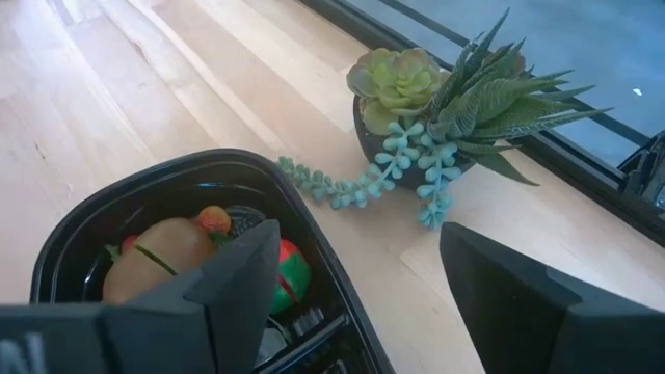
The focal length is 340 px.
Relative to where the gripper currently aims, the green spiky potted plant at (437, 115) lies 5.3 cm right and 2.4 cm up.
